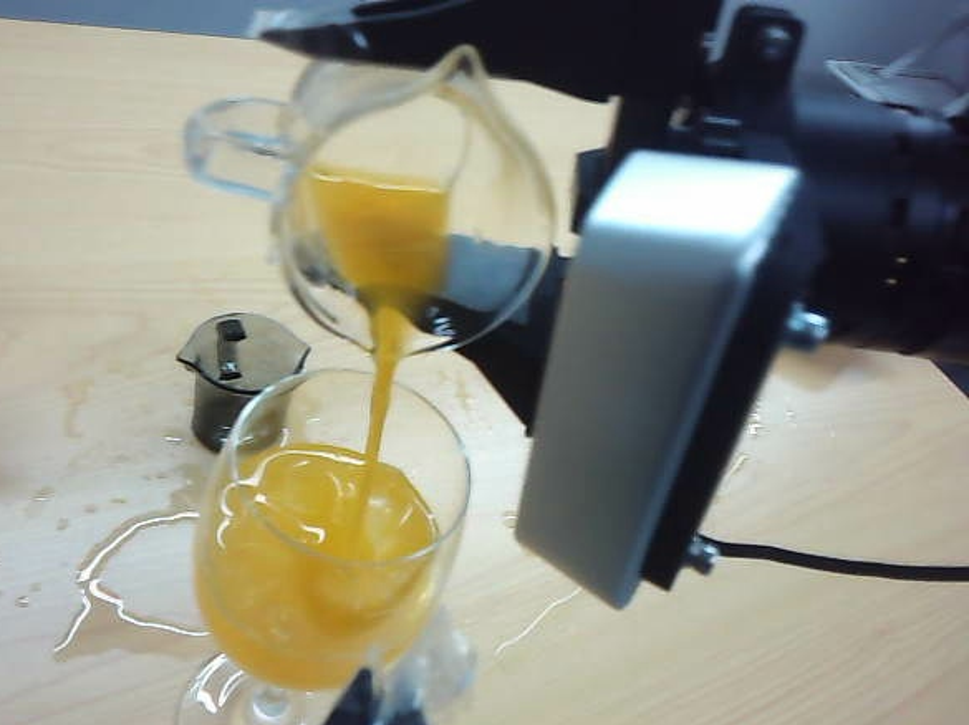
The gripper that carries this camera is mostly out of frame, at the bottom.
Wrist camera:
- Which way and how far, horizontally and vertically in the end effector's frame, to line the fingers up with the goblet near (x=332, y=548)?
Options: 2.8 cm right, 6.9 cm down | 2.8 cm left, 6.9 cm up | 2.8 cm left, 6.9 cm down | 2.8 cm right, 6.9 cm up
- 2.8 cm left, 6.9 cm down
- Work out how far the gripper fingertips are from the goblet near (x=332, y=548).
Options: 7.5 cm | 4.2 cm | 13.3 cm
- 13.3 cm
